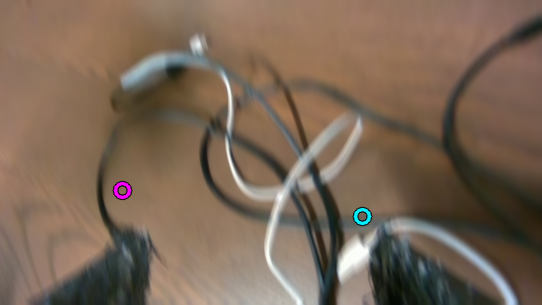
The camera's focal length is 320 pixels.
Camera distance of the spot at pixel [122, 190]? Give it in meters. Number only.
0.338
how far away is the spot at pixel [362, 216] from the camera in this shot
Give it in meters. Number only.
0.224
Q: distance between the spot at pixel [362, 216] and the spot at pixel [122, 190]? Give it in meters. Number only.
0.255
